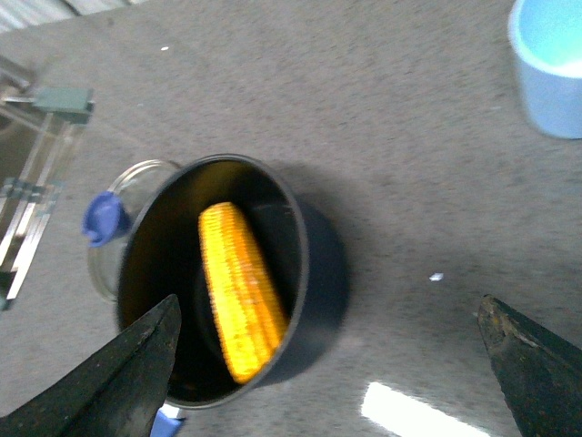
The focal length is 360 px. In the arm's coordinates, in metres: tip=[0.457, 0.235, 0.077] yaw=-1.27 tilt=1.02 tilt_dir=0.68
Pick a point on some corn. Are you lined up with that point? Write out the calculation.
Corn: pixel (247, 309)
Where the gripper would land, going straight down: (434, 345)
Offset right in the picture ≈ -0.113 m
Offset up in the picture ≈ 0.023 m
Picture right, in the arm's axes = (cos(yaw), sin(yaw)) = (cos(-1.27), sin(-1.27)) = (0.296, -0.955)
Picture up, in the arm's axes = (-sin(yaw), cos(yaw)) = (0.955, 0.296)
Move = offset right · picture right + offset up · picture up = -0.113 · (0.296, -0.955) + 0.023 · (0.955, 0.296) = (-0.011, 0.115) m
Target = tip + move = (0.457, 0.235) + (-0.011, 0.115) = (0.446, 0.350) m
Length of the move = √((-0.011)² + 0.115²) = 0.116 m
Lined up (within 0.02 m)? 0.116 ≥ 0.02, so no
